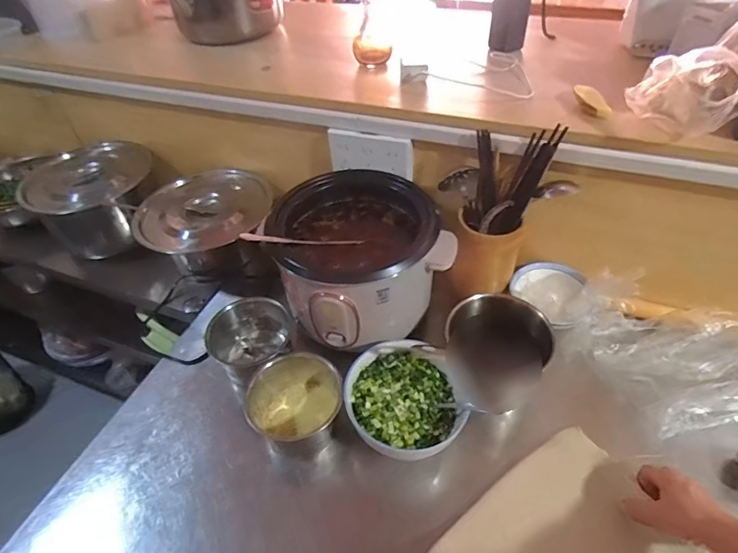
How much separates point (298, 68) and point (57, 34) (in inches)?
22.66

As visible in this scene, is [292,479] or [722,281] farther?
[722,281]

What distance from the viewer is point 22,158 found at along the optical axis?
107.2cm

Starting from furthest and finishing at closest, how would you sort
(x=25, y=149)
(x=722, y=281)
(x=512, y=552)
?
(x=25, y=149) > (x=722, y=281) > (x=512, y=552)

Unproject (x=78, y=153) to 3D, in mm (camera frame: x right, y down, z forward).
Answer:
(-594, -252, 930)

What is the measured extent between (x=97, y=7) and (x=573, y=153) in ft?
3.60

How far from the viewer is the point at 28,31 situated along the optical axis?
1.03 m

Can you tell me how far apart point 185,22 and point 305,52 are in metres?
0.25

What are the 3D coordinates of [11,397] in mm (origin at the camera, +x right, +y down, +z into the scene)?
(-1248, 421, 1587)

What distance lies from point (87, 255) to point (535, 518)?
0.95 metres

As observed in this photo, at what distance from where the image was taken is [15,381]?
62.61 inches

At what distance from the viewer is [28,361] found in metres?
1.64

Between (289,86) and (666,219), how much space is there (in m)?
0.75

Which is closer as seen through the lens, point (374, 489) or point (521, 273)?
point (374, 489)

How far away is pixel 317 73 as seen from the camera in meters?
0.97

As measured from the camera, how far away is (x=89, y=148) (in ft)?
3.08

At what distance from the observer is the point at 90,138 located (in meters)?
1.06

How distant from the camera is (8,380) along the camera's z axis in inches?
61.70

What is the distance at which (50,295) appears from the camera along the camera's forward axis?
1226 millimetres

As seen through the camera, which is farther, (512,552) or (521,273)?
(521,273)

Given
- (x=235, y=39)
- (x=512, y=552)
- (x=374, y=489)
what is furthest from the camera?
(x=235, y=39)

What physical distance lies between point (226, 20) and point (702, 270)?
3.362ft

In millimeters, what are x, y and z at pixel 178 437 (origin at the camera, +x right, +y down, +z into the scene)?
(-284, 239, 675)
